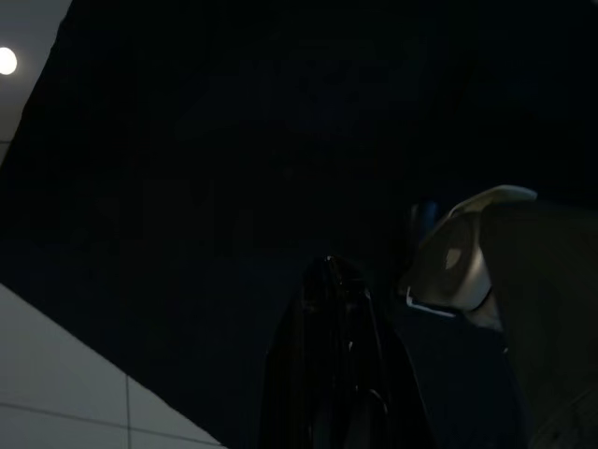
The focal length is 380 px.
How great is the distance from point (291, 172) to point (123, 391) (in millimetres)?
544

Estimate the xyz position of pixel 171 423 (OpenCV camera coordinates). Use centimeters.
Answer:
(-26.1, 39.4, 74.6)

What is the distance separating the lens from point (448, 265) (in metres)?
0.300

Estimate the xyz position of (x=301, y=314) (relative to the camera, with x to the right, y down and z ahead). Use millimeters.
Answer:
(0, 20, 83)

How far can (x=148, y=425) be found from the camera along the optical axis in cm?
75.6

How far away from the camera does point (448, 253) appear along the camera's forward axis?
0.305m

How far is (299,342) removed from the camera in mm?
78

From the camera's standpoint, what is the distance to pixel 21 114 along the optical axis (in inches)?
29.40

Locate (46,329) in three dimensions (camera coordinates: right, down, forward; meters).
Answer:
(-0.499, 0.206, 0.732)

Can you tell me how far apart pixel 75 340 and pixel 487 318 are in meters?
0.749

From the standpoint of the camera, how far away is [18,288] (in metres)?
0.733

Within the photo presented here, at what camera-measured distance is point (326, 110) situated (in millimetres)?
609

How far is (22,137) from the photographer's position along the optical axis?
75.9 cm

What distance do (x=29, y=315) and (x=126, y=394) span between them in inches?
9.55

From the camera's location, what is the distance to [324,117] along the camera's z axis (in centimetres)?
61.0
